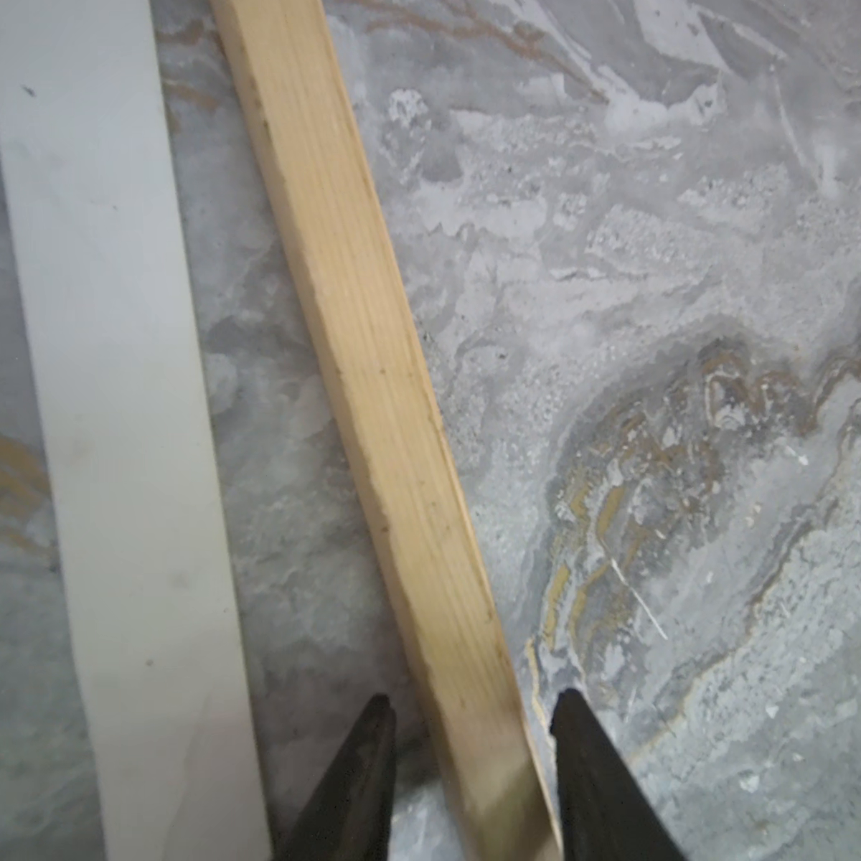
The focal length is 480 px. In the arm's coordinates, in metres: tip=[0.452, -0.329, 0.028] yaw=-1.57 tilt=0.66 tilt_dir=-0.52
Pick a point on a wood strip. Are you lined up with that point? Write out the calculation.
Wood strip: at (69, 52)
Where the gripper would land if lowered vertically: (469, 724)
Offset right in the image ≈ -0.072 m
Offset up in the image ≈ 0.114 m
Image right, in the arm's axes = (cos(yaw), sin(yaw)) = (cos(-1.57), sin(-1.57)) = (0.001, -1.000)
Image up, in the arm's axes = (-sin(yaw), cos(yaw)) = (1.000, 0.001)
Move = offset right × image right + offset up × image up = -0.072 × (0.001, -1.000) + 0.114 × (1.000, 0.001) = (0.114, 0.072) m
Goal = tip + move = (0.452, -0.329) + (0.114, 0.072) = (0.566, -0.257) m
Length of the move = √(0.114² + 0.072²) = 0.135 m
Lined up (within 0.02 m)? 0.135 ≥ 0.02, so no
